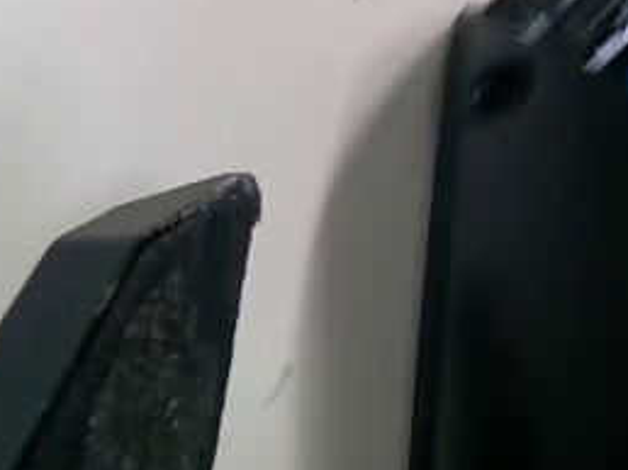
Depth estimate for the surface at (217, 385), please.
93 mm
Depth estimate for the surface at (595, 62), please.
123 mm
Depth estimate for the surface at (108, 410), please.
70 mm
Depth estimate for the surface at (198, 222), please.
88 mm
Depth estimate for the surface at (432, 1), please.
149 mm
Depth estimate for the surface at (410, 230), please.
134 mm
